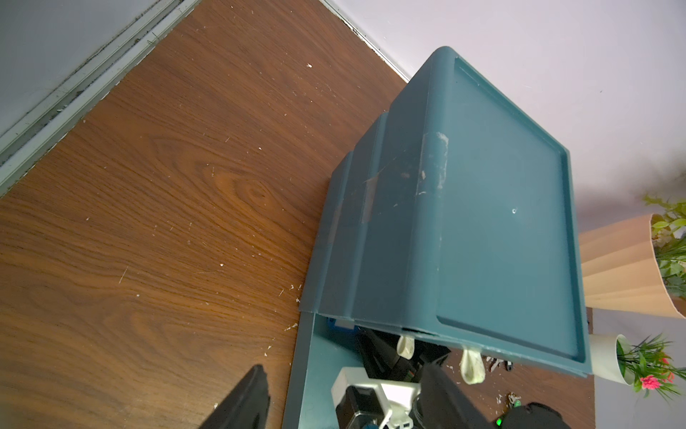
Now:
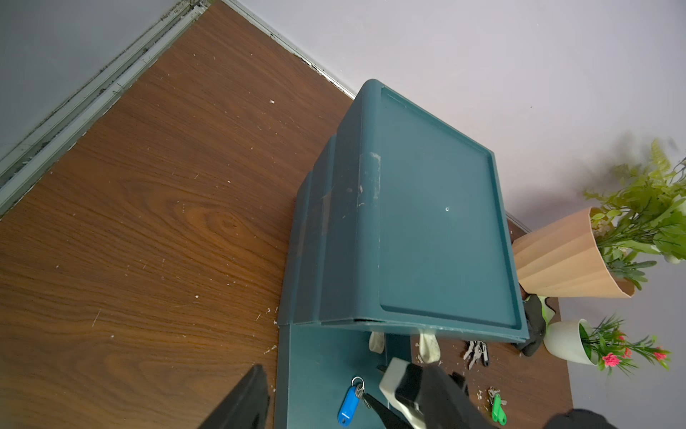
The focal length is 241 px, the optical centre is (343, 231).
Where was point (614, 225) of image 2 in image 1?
[677, 237]
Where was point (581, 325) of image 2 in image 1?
[618, 341]
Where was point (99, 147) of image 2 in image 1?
[131, 99]
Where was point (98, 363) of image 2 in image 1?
[123, 320]
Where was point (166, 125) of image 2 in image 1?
[199, 82]
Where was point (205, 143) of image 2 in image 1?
[237, 105]
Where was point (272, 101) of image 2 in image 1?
[310, 65]
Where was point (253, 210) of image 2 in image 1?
[283, 181]
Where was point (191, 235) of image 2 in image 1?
[219, 201]
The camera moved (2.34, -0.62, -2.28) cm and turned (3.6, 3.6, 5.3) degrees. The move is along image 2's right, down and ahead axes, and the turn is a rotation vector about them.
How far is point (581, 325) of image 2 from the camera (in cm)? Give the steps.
Match in image 1: (618, 341)
Lens distortion: small, but non-square pixels can throw off triangulation
Estimated depth ~ 60.8 cm
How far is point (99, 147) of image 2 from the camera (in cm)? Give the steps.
Match in image 1: (131, 99)
Lens distortion: small, but non-square pixels can throw off triangulation
Estimated depth ~ 30.1 cm
